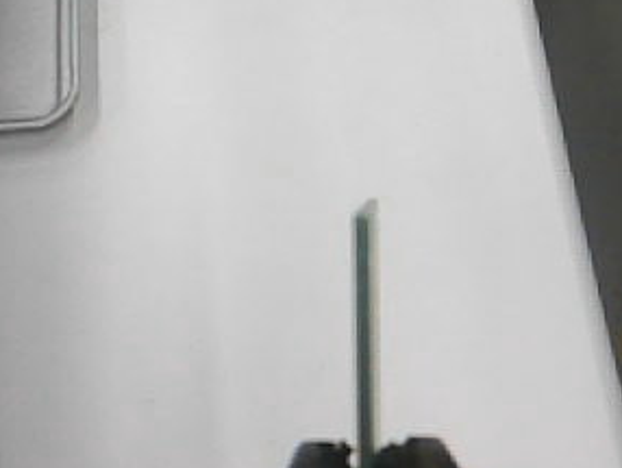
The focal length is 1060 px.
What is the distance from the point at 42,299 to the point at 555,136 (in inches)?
7.73

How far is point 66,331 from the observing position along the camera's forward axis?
37.8 cm

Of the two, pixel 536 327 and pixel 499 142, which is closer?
pixel 536 327

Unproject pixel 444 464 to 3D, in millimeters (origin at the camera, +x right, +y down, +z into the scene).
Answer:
(14, 25, 114)

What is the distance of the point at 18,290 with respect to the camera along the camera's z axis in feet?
1.265

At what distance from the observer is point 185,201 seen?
396 millimetres

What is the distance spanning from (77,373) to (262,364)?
0.209 ft

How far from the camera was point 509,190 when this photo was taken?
389mm

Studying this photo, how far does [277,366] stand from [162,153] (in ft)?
0.315

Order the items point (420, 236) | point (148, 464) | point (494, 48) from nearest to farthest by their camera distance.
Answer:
point (148, 464)
point (420, 236)
point (494, 48)

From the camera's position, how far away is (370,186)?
1.292ft

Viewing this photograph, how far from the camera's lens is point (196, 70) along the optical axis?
16.56 inches

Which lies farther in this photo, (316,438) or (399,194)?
(399,194)

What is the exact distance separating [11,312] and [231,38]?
0.136m

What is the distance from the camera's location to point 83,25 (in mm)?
431

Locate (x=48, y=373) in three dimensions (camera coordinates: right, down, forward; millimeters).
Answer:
(-90, 48, 372)

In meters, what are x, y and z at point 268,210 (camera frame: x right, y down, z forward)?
(-0.015, -0.009, 0.393)

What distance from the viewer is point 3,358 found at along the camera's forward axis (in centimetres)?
37.5

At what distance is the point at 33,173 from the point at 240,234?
0.269 ft

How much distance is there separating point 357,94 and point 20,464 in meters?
0.181

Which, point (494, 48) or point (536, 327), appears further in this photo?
point (494, 48)

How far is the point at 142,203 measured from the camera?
397 mm

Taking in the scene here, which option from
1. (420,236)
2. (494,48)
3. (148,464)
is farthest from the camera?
(494,48)
